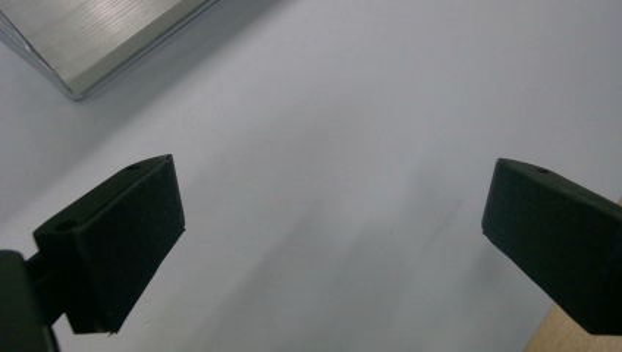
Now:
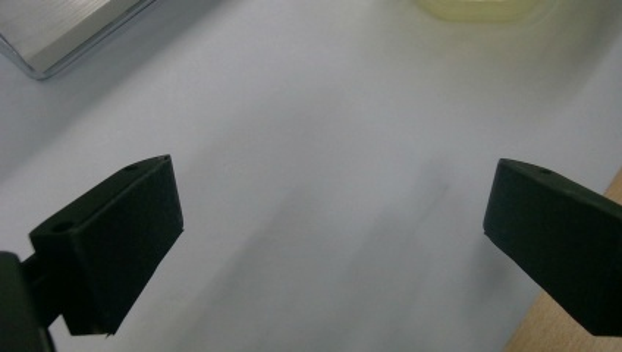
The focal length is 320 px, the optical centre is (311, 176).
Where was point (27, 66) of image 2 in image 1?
[66, 88]
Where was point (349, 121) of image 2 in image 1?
[363, 135]
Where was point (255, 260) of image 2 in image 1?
[276, 265]
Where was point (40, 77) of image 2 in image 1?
[77, 97]
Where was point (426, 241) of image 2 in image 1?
[437, 247]
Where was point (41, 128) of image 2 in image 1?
[77, 144]
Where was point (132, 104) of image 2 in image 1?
[160, 122]
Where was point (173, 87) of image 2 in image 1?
[198, 105]
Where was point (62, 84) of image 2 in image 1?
[96, 103]
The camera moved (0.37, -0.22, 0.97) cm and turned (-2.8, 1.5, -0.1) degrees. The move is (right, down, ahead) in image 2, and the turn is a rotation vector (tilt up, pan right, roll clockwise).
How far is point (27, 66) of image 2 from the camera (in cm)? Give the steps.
In image 1: (66, 88)
Lens distortion: small
Without the rotation = (66, 88) rotated by (2.8, -1.5, 0.1) degrees = (49, 68)
Shift in x = 49 - 27 = 22 px
Pixels from centre = 49 - 311 = -262 px
Depth = (focal length * move right - pixels from centre * move ahead) / shift = (320 * 0.37 - (-262) * 0.97) / 22 = (118.4 - (-254.14)) / 22 = 372.54 / 22 = 16.9 cm
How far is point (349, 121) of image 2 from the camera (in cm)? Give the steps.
In image 1: (363, 135)
Lens distortion: small
Without the rotation = (363, 135) rotated by (2.8, -1.5, 0.1) degrees = (355, 119)
Shift in x = 355 - 349 = 6 px, too small to triangulate
Depth: about 14.6 cm
